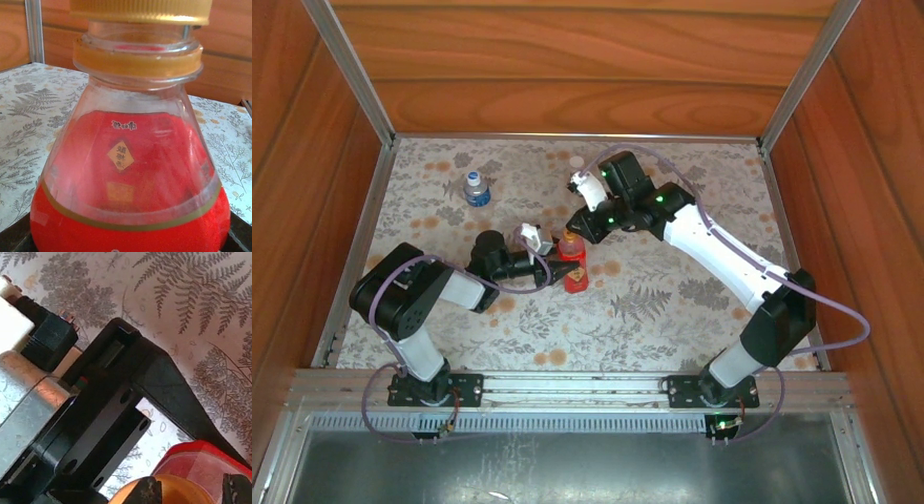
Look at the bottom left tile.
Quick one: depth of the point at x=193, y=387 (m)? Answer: 0.335 m
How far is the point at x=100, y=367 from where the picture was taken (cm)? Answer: 17.4 cm
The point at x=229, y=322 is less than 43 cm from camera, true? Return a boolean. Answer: true
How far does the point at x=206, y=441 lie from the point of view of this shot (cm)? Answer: 15.8 cm
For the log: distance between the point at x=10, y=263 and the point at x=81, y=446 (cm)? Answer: 36.8 cm
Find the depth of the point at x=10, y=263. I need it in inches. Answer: 18.7 in
